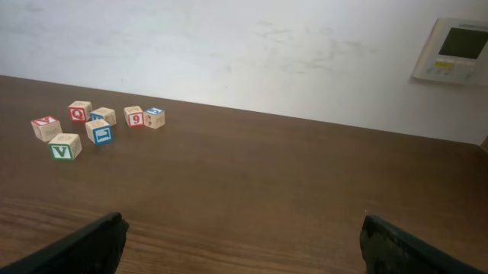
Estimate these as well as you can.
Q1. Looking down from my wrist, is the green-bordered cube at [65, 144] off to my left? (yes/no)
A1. Yes.

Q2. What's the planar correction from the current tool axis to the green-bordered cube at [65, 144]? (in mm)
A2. 268 millimetres left; 94 millimetres down.

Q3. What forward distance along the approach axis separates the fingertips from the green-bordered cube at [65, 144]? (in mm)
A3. ~256 millimetres.

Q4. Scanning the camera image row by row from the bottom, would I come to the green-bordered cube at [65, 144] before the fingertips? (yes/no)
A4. No.

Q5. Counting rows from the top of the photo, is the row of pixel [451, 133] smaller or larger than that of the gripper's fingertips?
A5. Smaller.

